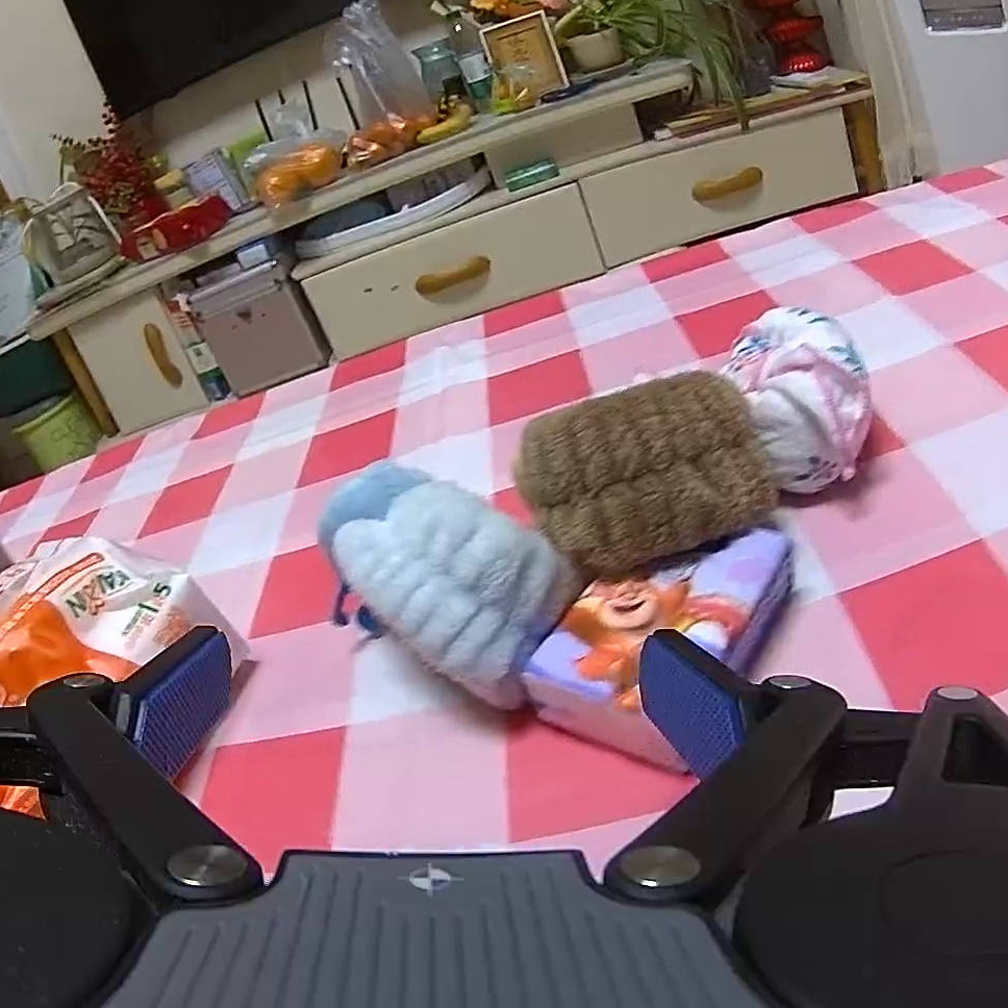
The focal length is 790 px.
What's the grasp width for the brown furry roll? Roughly is fine.
=> The brown furry roll: about 0.07 m.
Estimate the true distance between the purple tissue pack seen at 727,595 and the brown furry roll seen at 646,473. Roughly is fine.
=> Just about 0.04 m.
what depth is the purple tissue pack at
Roughly is fine.
=> The depth is 0.20 m.
